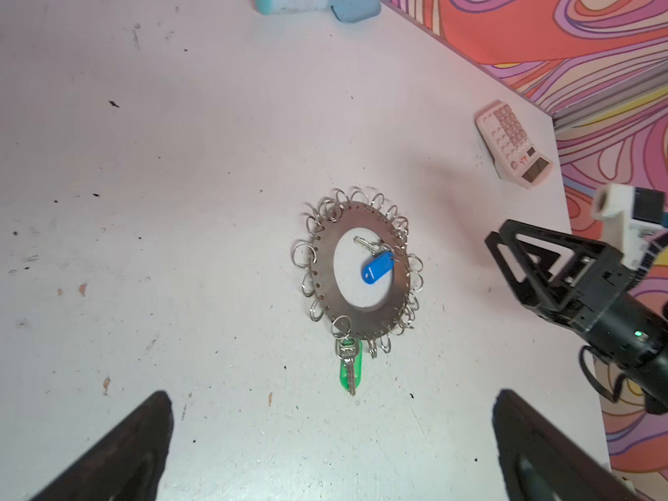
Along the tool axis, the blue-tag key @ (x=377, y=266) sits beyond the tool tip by 0.25 metres.
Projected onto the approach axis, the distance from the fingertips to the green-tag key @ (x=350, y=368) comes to 0.18 metres.
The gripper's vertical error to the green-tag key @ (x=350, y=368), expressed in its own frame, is 0.18 metres down.
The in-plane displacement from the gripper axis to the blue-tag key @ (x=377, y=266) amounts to 0.05 metres right and 0.12 metres down.
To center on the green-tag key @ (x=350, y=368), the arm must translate right.
